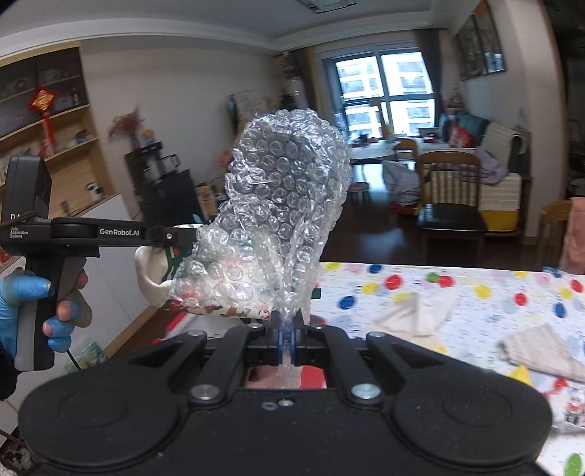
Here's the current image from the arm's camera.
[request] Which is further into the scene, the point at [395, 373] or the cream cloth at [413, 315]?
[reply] The cream cloth at [413, 315].
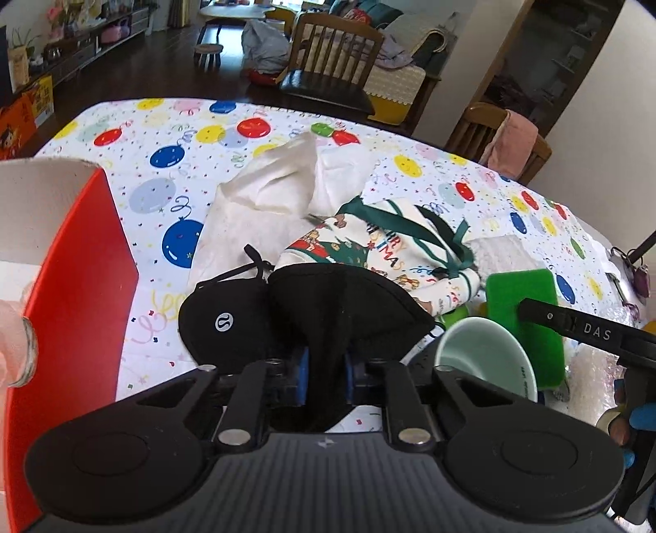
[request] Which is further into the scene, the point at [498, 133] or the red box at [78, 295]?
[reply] The point at [498, 133].
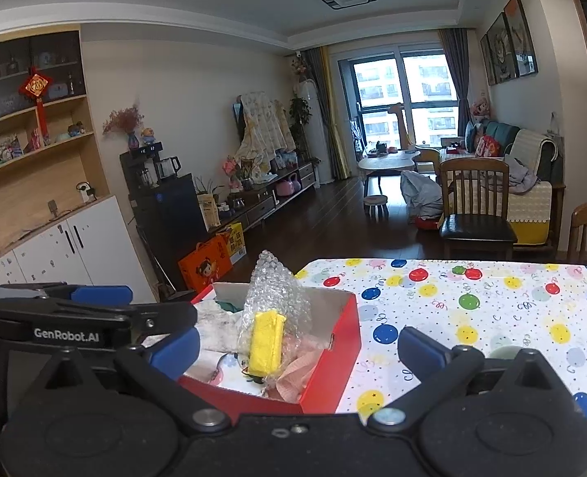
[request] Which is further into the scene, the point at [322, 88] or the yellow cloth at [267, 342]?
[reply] The point at [322, 88].
